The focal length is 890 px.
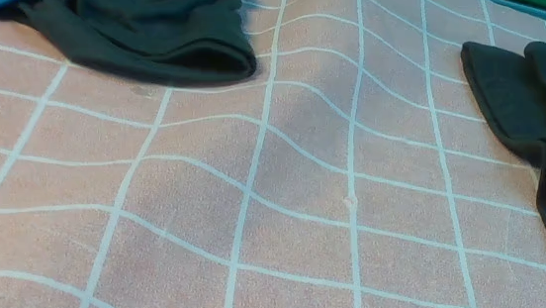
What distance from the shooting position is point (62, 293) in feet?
1.00

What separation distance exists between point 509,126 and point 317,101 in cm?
10.6

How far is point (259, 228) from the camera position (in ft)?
1.17

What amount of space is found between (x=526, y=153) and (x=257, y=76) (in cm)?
14.2

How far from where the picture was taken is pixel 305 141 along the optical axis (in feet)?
1.35

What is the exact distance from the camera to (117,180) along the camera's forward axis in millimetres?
364

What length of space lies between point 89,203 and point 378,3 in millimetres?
263

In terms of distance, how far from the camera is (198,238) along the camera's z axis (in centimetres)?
34.4

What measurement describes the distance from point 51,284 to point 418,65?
0.28 meters

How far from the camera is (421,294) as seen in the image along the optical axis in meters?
0.34

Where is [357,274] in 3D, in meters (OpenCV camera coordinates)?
(0.033, 0.047, 0.345)

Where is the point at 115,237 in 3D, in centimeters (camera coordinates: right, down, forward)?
(-5.8, 3.1, 33.5)

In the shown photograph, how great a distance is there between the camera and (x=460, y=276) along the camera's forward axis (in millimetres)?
360

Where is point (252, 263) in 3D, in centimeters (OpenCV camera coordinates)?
(-0.8, 4.1, 33.7)

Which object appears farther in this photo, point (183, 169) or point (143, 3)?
point (143, 3)

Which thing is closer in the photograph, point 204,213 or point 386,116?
point 204,213

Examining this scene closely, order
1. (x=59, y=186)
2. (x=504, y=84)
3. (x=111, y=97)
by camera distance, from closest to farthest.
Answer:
(x=59, y=186), (x=111, y=97), (x=504, y=84)

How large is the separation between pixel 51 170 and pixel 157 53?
10.2 centimetres

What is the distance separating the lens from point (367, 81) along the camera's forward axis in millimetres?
477

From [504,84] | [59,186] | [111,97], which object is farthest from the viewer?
[504,84]

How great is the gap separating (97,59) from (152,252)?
0.13 metres

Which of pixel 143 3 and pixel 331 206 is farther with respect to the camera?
pixel 143 3

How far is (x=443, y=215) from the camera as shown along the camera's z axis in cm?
39.5
